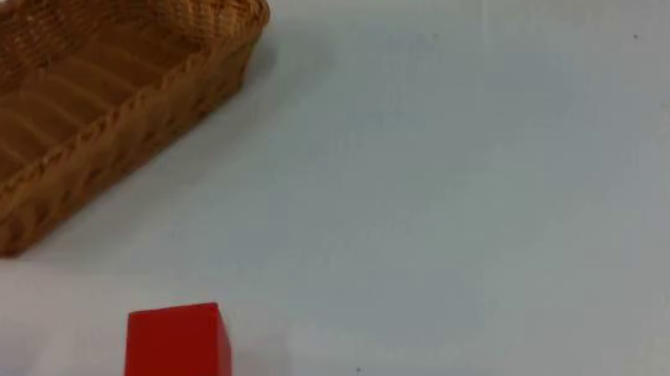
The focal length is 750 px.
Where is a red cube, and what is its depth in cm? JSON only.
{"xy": [180, 365], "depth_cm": 39.3}
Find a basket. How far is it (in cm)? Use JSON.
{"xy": [140, 119], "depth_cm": 51.4}
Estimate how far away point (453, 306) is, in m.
0.476
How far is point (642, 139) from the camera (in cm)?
57.6
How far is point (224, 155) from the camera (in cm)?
56.8
